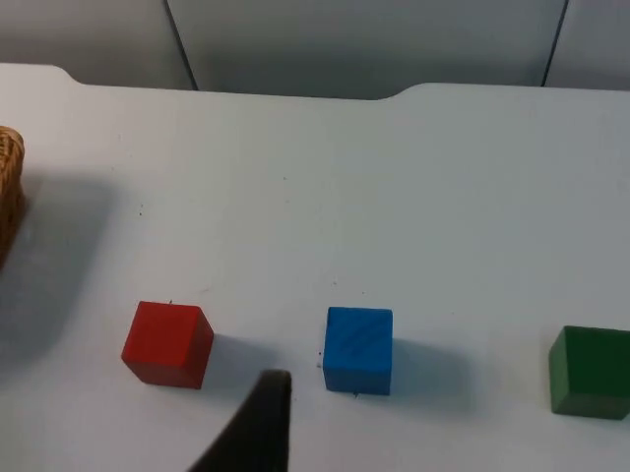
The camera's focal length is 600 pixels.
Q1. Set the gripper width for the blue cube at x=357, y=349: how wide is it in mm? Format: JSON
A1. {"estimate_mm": 47}

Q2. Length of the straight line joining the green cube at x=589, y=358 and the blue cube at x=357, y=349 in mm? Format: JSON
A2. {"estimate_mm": 158}

